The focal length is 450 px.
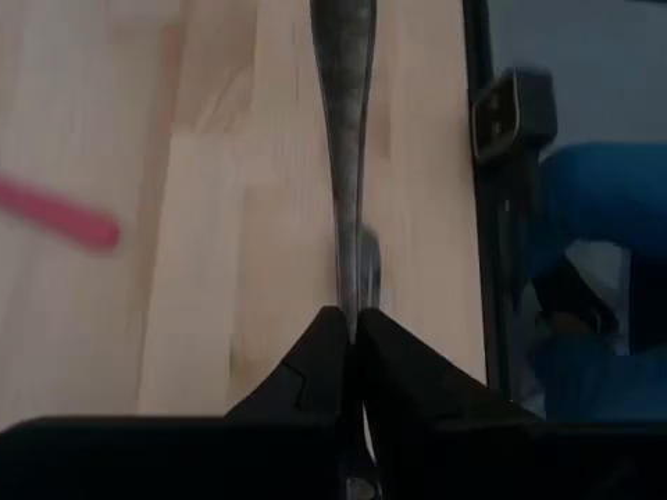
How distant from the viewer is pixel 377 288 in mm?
274

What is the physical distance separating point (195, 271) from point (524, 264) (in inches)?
7.93

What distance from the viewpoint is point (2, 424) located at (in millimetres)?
218

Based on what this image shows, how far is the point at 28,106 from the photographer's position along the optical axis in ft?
0.857

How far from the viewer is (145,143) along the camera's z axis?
0.269 m

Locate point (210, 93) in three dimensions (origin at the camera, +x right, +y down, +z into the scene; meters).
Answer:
(-0.079, -0.100, 0.286)

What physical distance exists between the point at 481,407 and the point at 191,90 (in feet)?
0.910

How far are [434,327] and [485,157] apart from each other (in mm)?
111

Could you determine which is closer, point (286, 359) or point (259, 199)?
point (286, 359)

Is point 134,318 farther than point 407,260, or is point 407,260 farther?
point 407,260

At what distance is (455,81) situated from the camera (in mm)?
325

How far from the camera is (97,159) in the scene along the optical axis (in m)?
0.262

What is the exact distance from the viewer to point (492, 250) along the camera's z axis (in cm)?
29.6

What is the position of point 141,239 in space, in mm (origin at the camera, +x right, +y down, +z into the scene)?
(-111, -6, 255)

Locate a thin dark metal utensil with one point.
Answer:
(342, 125)

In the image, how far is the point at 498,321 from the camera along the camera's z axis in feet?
0.933

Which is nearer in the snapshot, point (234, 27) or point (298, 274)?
point (298, 274)

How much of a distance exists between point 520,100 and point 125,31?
250mm
